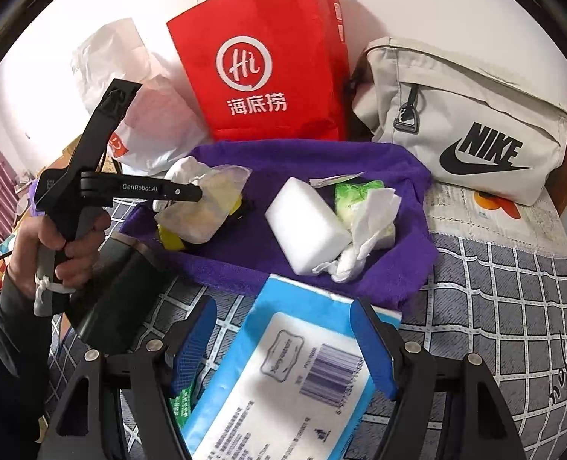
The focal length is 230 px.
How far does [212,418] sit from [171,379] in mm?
67

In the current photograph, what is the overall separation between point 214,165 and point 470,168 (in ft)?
1.21

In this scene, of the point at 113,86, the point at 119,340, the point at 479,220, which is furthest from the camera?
the point at 479,220

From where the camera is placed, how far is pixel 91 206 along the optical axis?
0.472 ft

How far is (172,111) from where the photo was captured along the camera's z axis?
0.33 metres

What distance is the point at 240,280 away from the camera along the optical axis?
0.592 feet

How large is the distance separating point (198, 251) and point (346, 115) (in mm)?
267

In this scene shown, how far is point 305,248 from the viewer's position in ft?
0.59

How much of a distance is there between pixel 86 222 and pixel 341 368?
0.715ft

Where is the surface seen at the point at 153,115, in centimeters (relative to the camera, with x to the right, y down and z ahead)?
(-21.8, -19.5, 31.0)

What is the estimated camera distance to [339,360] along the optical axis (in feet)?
0.34

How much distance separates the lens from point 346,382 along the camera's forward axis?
0.312 feet

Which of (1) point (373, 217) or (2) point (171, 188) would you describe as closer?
(1) point (373, 217)

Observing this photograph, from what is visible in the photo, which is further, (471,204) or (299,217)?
(471,204)

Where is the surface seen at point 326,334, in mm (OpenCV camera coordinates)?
(23, 56, 114)

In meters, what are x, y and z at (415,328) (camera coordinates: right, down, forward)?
(0.108, 0.079, 0.153)

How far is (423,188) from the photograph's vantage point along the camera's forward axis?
0.697ft

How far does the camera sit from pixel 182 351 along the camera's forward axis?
6.8cm

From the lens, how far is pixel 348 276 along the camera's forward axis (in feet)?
0.58

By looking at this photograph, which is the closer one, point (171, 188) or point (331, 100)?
point (171, 188)

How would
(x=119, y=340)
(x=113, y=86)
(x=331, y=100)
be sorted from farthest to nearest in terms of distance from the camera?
1. (x=331, y=100)
2. (x=119, y=340)
3. (x=113, y=86)

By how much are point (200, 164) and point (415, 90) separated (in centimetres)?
32.0

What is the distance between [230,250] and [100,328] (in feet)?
0.52
